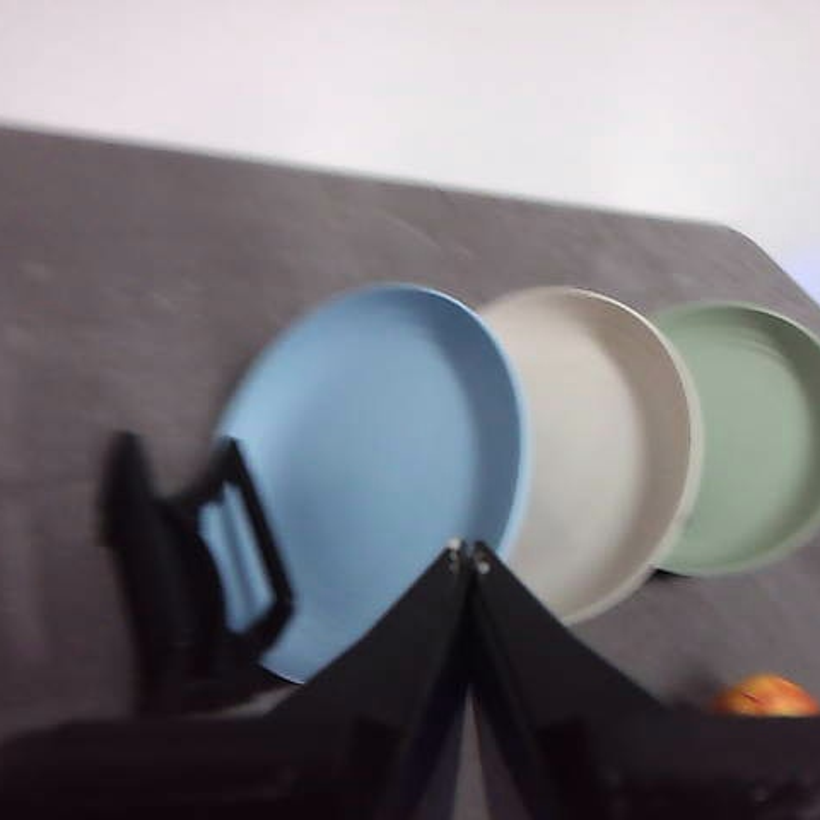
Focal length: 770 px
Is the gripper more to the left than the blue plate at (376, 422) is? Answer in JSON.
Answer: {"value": false}
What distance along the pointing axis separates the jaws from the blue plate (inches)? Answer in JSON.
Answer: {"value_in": 10.2}
